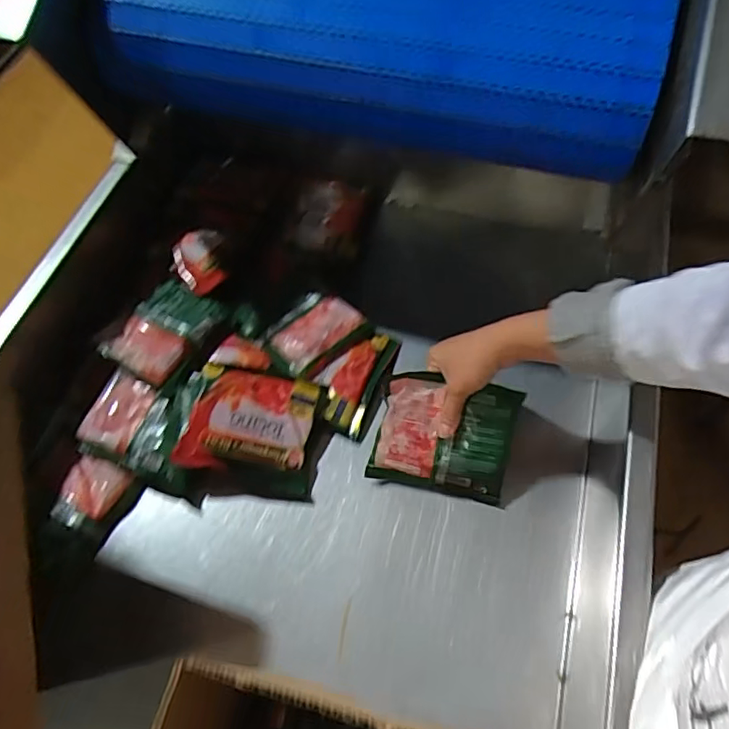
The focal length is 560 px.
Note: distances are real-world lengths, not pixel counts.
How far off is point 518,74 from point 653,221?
22.3 cm

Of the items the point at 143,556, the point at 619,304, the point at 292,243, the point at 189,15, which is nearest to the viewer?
the point at 619,304

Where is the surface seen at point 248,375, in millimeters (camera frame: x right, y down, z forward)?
(-135, 12, 655)

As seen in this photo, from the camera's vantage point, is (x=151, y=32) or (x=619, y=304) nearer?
(x=619, y=304)

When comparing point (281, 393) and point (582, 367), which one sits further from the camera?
point (281, 393)

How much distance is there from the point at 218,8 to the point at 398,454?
473 mm

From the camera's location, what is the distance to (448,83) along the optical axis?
0.493 m

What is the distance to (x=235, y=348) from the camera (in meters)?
0.707

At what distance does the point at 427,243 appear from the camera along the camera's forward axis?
802 millimetres

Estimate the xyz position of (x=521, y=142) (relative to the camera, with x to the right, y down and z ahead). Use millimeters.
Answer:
(142, -201, 508)

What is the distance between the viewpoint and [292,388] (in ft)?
2.151

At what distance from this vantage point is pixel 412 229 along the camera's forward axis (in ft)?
2.650

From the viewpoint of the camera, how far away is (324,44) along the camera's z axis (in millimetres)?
507

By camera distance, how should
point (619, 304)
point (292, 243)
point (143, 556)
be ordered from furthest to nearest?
point (292, 243) → point (143, 556) → point (619, 304)

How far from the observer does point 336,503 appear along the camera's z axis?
630 millimetres

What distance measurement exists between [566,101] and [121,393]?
0.550 metres

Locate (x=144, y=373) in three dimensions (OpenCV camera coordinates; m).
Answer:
(-0.257, 0.011, 0.657)

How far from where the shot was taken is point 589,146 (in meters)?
0.491

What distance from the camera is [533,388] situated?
712mm

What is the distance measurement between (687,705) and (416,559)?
0.364m

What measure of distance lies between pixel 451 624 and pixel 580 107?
0.506 m

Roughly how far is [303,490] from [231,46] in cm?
45.0

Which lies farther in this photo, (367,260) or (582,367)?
(367,260)
